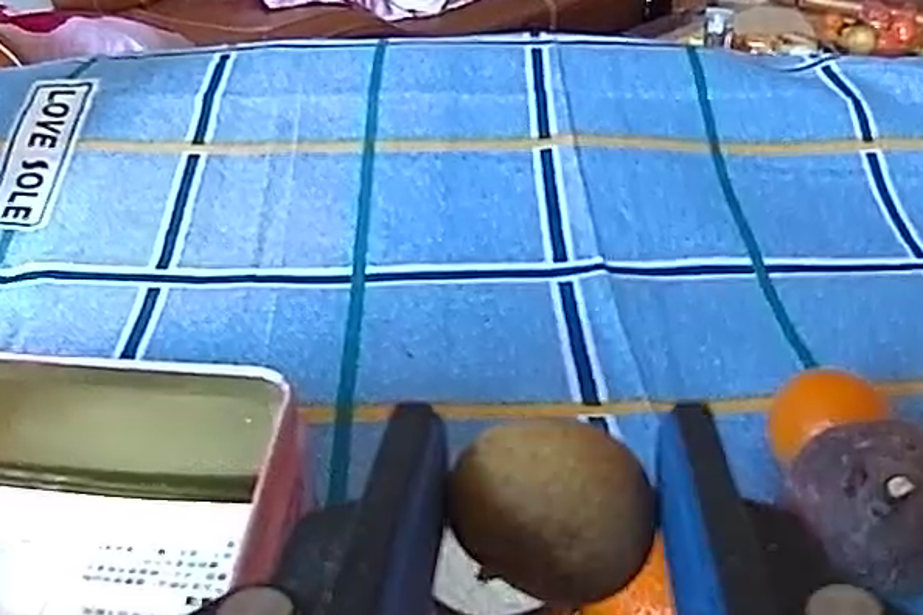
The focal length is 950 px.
> Which side of the small greenish-brown fruit @ (546, 500) needs a block so the dark wrinkled fruit @ (883, 493) can't slide sideways into it, right or left, from the camera's view?
right
> To avoid crossing, the arm entering from the image's right edge should take which object, the small greenish-brown fruit @ (546, 500) or the dark wrinkled fruit @ (883, 493)?
the dark wrinkled fruit
